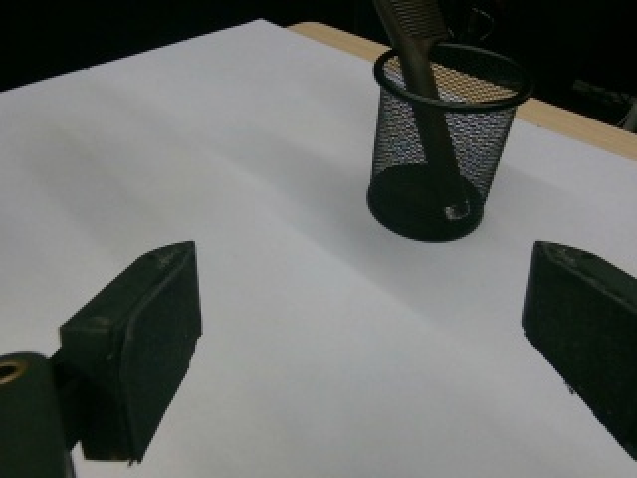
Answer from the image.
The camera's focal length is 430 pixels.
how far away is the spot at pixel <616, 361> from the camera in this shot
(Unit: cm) 7 centimeters
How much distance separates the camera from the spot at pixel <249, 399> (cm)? 21 centimeters
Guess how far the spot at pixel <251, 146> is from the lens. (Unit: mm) 364 millimeters
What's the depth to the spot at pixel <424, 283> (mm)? 258 millimeters
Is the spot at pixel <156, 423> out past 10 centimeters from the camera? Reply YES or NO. NO
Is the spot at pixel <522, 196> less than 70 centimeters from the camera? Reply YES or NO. YES
